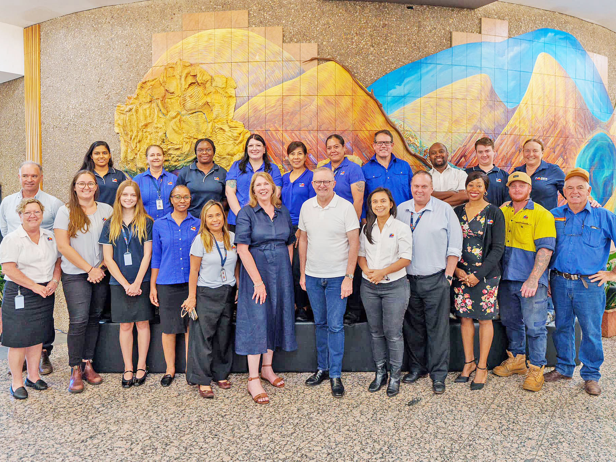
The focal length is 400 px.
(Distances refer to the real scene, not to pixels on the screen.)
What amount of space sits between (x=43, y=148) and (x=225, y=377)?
13.6ft

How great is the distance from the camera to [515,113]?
4.91m

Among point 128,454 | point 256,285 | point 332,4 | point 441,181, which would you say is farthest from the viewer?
point 332,4

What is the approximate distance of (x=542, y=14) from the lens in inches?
200

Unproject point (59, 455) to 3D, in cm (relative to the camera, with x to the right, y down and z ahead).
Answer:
(-137, 124, 222)

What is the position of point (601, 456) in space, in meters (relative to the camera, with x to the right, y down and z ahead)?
(1.59, 1.23, 2.16)

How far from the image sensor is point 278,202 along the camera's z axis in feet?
9.75

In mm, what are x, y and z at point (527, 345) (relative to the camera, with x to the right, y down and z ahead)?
(1773, 925, 3206)

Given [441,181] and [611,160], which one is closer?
[441,181]

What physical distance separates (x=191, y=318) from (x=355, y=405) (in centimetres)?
134

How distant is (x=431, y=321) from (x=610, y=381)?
5.00ft

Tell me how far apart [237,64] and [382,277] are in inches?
124

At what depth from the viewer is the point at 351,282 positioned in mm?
2839

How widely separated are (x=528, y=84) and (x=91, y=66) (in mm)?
5385

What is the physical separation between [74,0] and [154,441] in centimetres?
492

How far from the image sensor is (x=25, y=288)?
2.91 meters

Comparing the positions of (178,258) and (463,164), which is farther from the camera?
(463,164)

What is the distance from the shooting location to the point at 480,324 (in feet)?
9.93

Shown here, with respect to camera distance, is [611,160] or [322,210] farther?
[611,160]

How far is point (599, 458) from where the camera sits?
2.14m

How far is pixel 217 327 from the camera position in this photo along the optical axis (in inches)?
120

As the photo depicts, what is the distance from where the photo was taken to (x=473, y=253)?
2.95 metres

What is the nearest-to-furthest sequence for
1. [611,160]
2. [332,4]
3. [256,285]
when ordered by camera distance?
[256,285], [332,4], [611,160]
